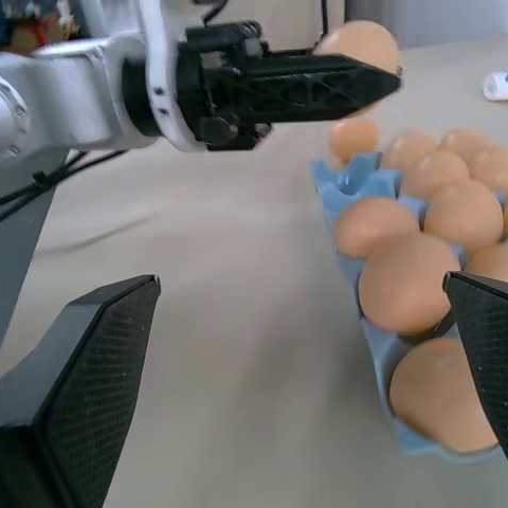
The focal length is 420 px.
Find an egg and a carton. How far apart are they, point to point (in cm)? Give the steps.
Egg: pixel (358, 43), depth ≈ 21.5 cm
Carton: pixel (373, 344), depth ≈ 17.3 cm
Difference in the image plane ≈ 14.6 cm
Depth difference = 21.5 − 17.3 = 4.2 cm
Total distance = √(difference in the image plane² + depth difference²) = √(14.6² + 4.2²) = 15.2 cm
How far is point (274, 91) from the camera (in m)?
0.190
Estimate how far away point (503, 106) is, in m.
0.479
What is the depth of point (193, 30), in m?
0.203
